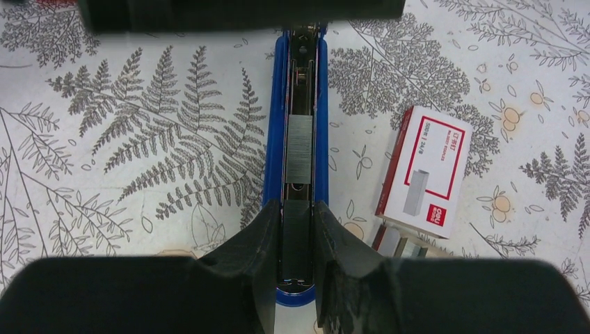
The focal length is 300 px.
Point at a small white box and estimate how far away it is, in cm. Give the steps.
Pixel: (419, 197)
Edges: (391, 160), (461, 181)
Size in the image = √((461 - 391)² + (181 - 160)²) = 73 px
True size ≈ 4.1 cm
Distance from the camera = focal length · true size / size in the image = 300 · 4.1 / 73 = 16.8 cm
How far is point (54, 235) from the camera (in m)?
0.152
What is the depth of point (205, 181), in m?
0.165
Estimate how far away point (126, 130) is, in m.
0.168
